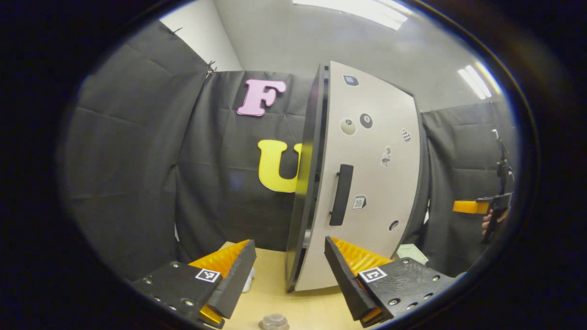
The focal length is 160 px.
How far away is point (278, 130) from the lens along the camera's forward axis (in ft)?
2.858

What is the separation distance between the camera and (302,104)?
0.913 meters

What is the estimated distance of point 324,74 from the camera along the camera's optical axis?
1.276 ft

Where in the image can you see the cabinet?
[306,181]

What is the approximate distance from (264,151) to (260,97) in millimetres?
421

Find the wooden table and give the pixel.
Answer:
[314,310]

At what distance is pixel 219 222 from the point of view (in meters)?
0.801

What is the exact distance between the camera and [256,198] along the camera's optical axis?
0.819 metres

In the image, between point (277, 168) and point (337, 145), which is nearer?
point (337, 145)

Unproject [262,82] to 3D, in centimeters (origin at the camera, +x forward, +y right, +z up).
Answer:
(89.3, -21.3, 64.4)

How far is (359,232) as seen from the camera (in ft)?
1.240

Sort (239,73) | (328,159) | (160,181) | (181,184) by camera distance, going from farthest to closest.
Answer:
(239,73) → (181,184) → (160,181) → (328,159)

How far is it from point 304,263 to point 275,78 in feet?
3.880

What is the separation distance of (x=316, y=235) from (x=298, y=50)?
236.9cm

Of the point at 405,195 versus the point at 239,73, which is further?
the point at 239,73

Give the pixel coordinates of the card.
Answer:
[412,253]

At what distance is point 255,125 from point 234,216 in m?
0.627

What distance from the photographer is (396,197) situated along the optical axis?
0.389 metres

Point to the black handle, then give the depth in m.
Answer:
[341, 195], 0.354 m

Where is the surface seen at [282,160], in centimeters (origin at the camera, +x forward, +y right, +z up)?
(85.0, -6.1, 3.2)

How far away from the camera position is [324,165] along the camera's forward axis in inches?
14.23
